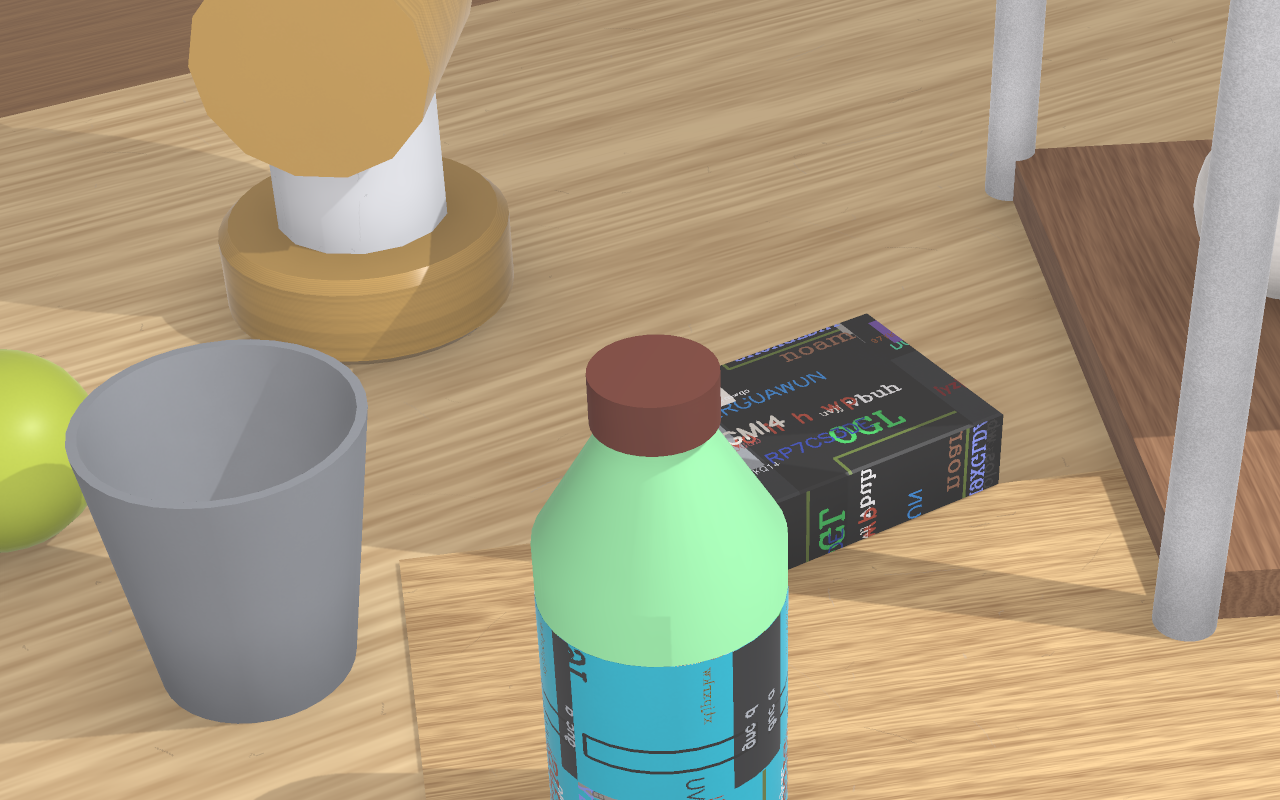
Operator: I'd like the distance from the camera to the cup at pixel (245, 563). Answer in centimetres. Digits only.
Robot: 56.4
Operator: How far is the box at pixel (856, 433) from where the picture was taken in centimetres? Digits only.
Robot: 66.2
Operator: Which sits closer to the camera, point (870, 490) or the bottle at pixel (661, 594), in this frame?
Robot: bottle at pixel (661, 594)
